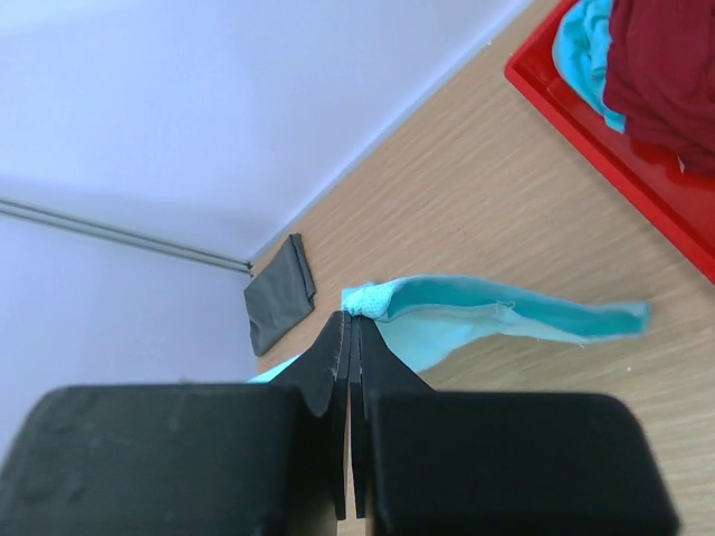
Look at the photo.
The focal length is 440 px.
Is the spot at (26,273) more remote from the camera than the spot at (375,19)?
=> Yes.
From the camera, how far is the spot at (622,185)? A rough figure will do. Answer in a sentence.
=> In this image, the depth of the spot at (622,185) is roughly 419 millimeters.
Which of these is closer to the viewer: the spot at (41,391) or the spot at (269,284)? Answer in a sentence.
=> Looking at the spot at (41,391) and the spot at (269,284), the camera sits closer to the spot at (41,391).
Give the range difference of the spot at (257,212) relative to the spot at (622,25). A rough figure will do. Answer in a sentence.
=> The additional distance from the camera to the spot at (257,212), beyond the spot at (622,25), is 618 millimeters.
